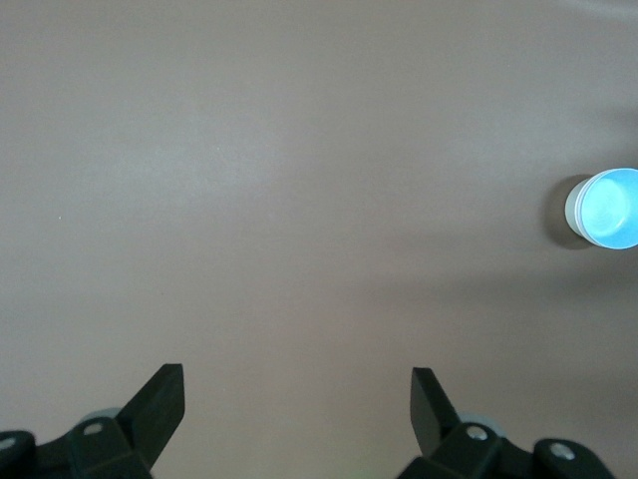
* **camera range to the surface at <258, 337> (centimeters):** 64.8
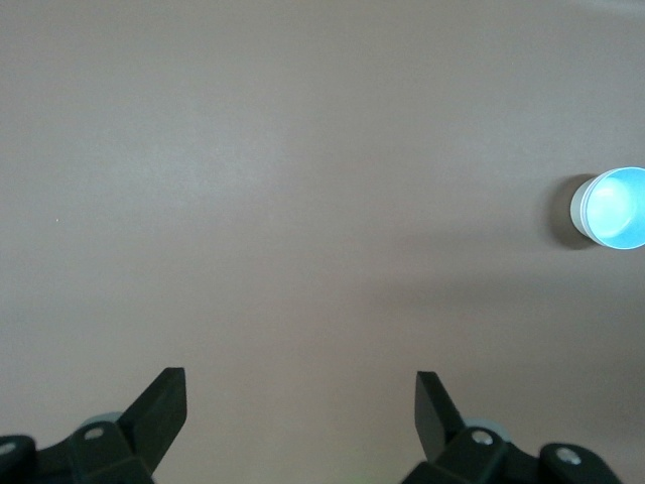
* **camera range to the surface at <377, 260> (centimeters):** 63.0
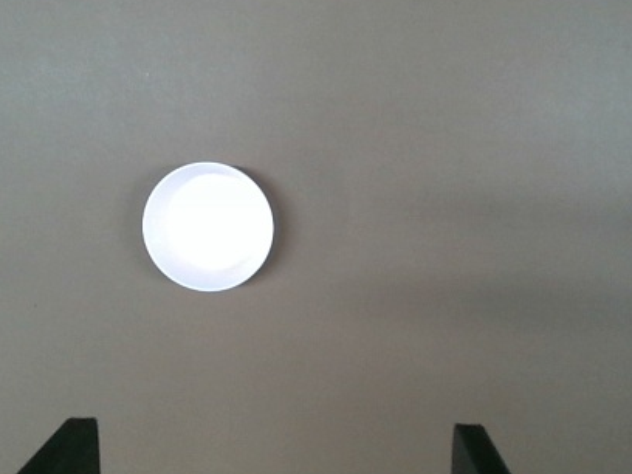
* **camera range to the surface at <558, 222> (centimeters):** 59.0
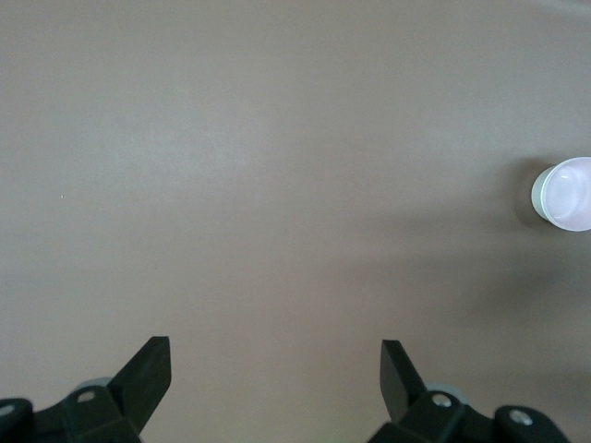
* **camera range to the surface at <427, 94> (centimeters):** 60.4
